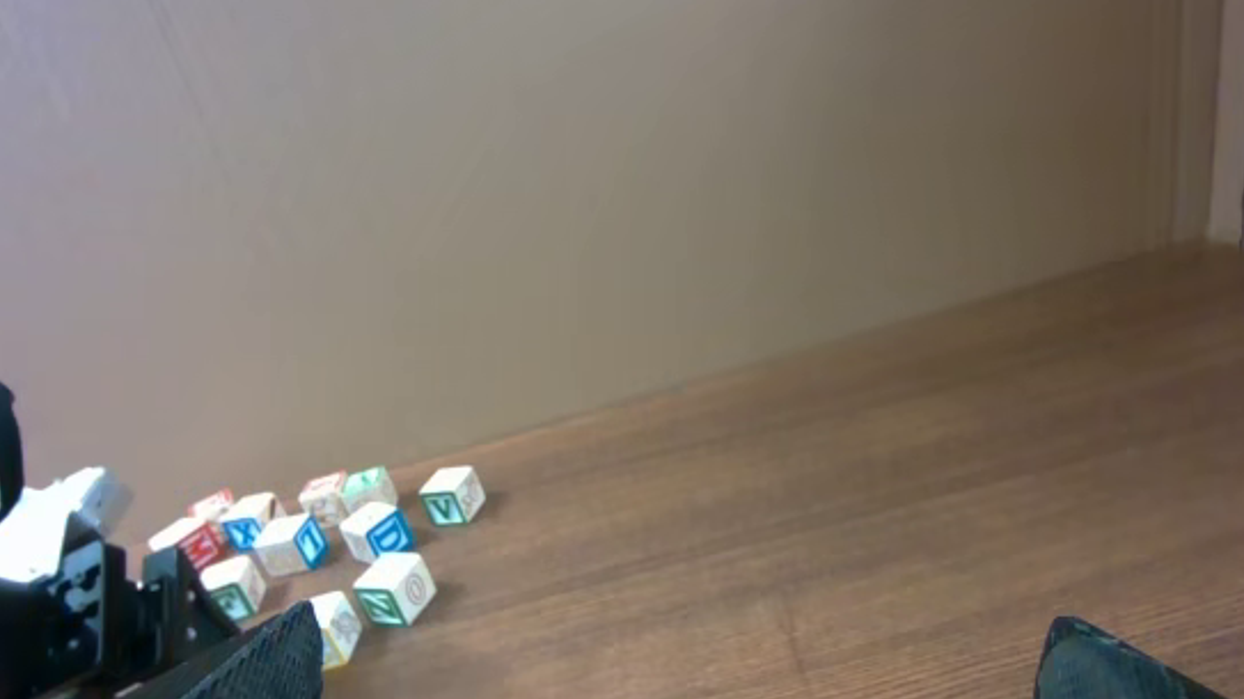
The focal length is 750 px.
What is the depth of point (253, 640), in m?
0.08
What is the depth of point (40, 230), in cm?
53.7
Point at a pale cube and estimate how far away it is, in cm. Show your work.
Position in the image: (344, 647)
Endpoints: (331, 592), (346, 661)
Span in pixels = √((346 - 331)² + (661 - 592)²) = 71 px
Physical span ≈ 3.9 cm
Depth = focal length × physical span / span in pixels = 750 × 3.9 / 71 = 41.2 cm
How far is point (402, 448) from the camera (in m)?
0.64
